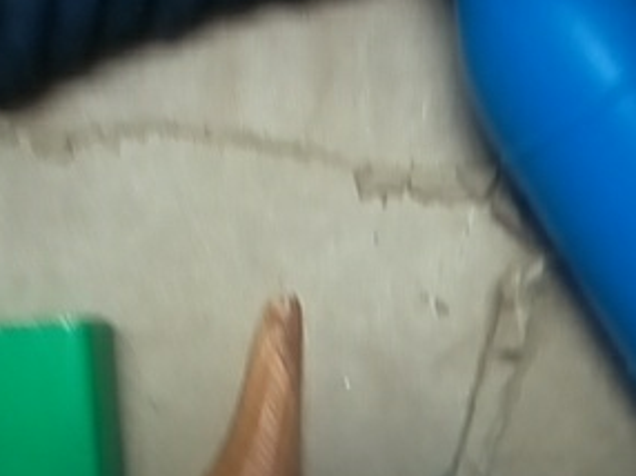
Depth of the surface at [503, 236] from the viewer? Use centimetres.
I'd say 13.4 cm.
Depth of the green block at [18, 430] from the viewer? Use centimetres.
I'd say 12.1 cm.
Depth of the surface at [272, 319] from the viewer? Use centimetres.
I'd say 13.1 cm.
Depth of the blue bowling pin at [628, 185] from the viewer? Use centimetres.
I'd say 10.7 cm.
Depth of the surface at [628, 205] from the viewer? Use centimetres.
I'd say 10.7 cm.
